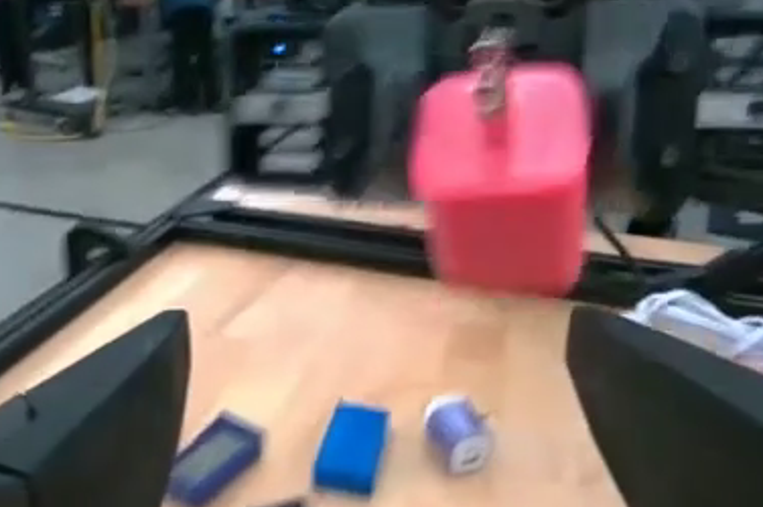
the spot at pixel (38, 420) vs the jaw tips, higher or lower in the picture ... lower
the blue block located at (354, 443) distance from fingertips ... 11.9 inches
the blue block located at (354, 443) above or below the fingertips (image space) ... below
